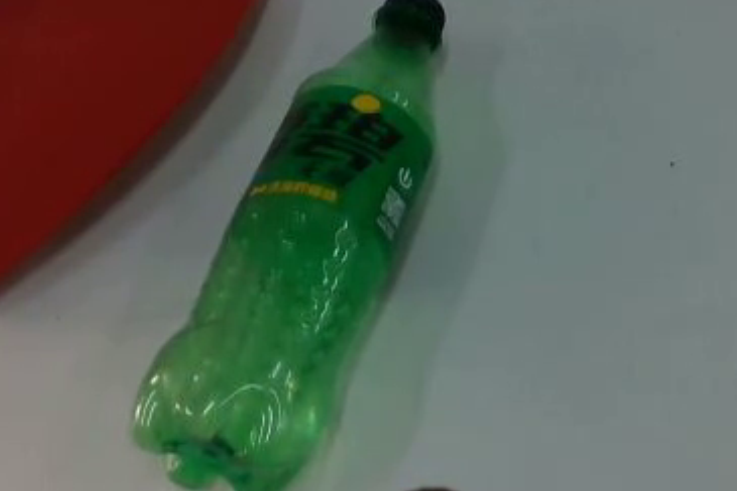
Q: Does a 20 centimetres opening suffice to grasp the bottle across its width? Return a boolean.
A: true
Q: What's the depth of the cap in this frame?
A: about 54.5 centimetres
